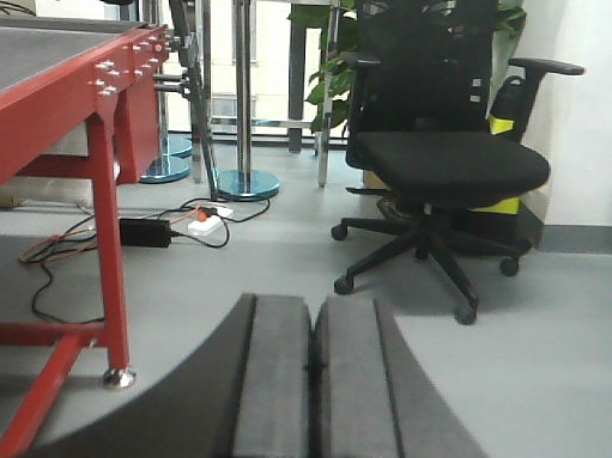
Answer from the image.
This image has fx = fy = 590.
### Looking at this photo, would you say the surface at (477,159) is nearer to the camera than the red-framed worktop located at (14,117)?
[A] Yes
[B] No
[B] No

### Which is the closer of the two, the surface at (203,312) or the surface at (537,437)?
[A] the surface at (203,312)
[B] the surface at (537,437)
[B] the surface at (537,437)

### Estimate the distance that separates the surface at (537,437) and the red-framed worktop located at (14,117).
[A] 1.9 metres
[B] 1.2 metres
[B] 1.2 metres

